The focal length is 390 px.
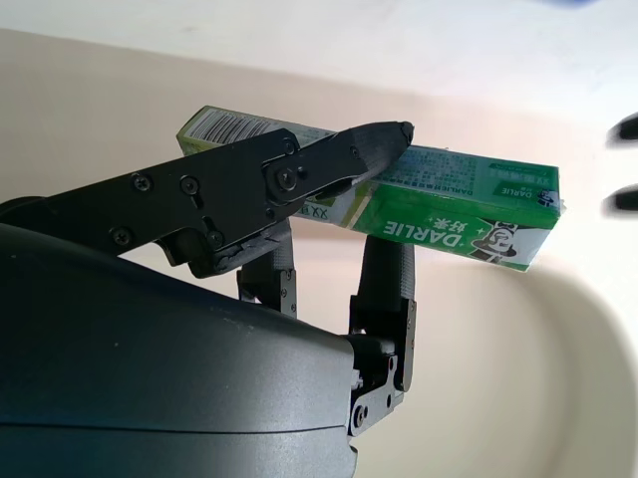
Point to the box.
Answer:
(440, 203)

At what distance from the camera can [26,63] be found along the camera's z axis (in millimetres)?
282
